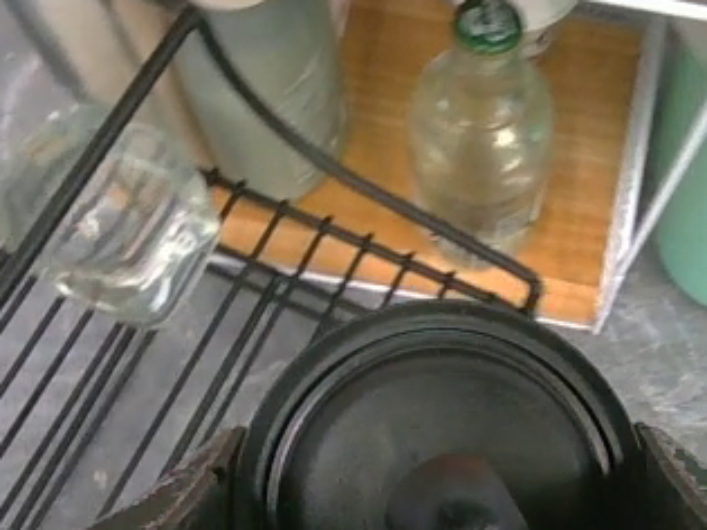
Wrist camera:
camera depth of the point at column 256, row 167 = 45.5 cm
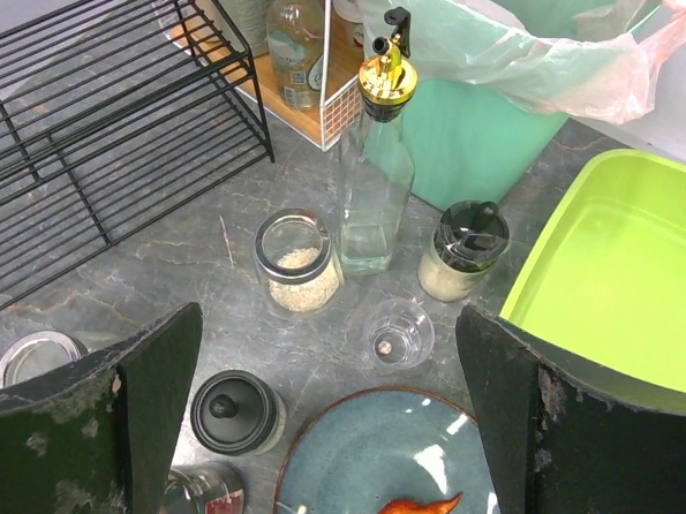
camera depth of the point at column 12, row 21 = 60.8 cm
